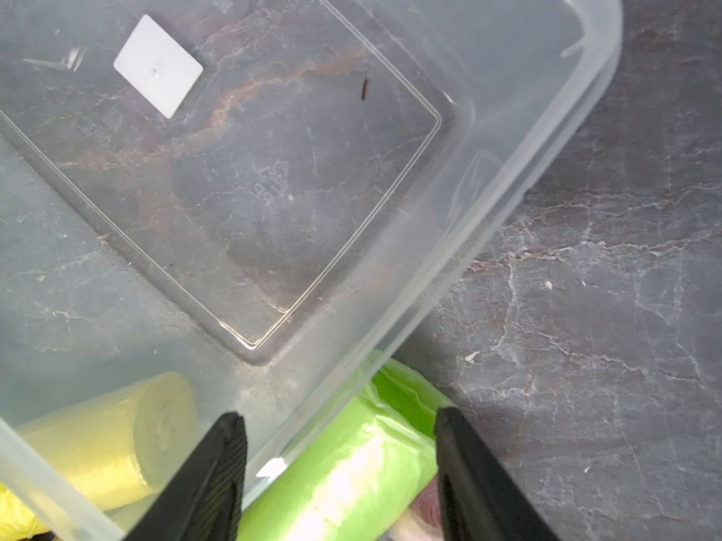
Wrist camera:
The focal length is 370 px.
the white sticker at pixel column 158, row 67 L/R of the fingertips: Left
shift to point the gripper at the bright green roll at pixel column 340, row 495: Right: 0 centimetres and down: 7 centimetres
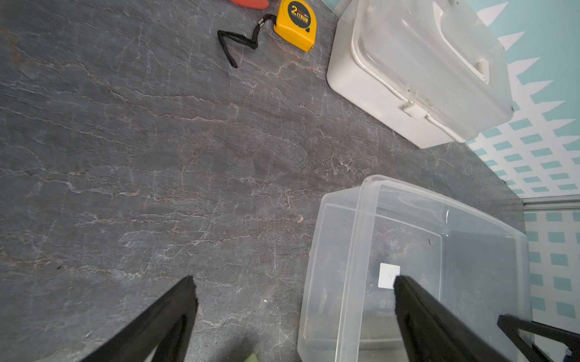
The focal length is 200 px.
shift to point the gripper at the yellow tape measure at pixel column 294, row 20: Right: 0 centimetres and up: 14 centimetres
